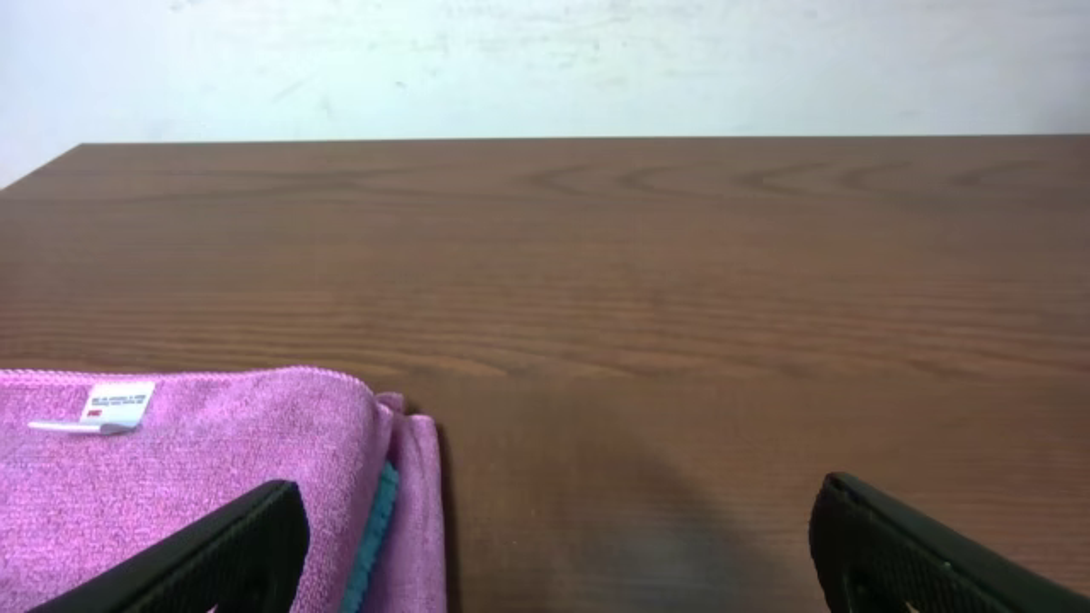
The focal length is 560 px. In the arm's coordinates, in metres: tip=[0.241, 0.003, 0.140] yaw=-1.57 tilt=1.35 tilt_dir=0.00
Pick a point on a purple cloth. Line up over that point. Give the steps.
Purple cloth: at (244, 428)
Going straight down, the gripper lands: below the picture
Offset right in the picture ≈ -0.107 m
Offset up in the picture ≈ 0.070 m
Picture right, in the arm's axes = (cos(yaw), sin(yaw)) = (cos(-1.57), sin(-1.57)) = (0.001, -1.000)
Picture up, in the arm's axes = (-sin(yaw), cos(yaw)) = (1.000, 0.001)
Move = offset right * picture right + offset up * picture up = -0.107 * (0.001, -1.000) + 0.070 * (1.000, 0.001) = (0.070, 0.107) m
New position = tip + move = (0.241, 0.003) + (0.070, 0.107) = (0.311, 0.110) m
Distance to move = sqrt(0.070^2 + 0.107^2) = 0.128 m
Lined up before the move (within 0.02 m)? 0.128 >= 0.02, so no
